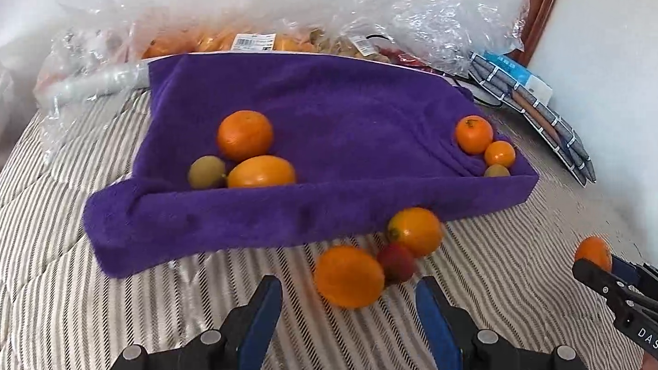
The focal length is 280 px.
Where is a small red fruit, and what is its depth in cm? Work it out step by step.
Pixel: (395, 262)
Opposite edges: (390, 243), (405, 281)
Size in pixels = √((405 − 390)² + (281 − 243)²) = 41 px
Physical size ≈ 2.3 cm
Depth = focal length × physical size ÷ size in pixels = 280 × 2.3 ÷ 41 = 15.7 cm
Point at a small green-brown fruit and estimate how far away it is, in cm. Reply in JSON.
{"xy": [206, 171], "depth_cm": 15.6}
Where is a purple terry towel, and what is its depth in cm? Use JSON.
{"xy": [336, 111], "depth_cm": 27.0}
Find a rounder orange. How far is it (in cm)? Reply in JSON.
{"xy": [417, 231], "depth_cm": 16.3}
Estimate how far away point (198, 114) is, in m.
0.203
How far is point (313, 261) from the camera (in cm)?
16.3
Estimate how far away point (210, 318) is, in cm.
12.4
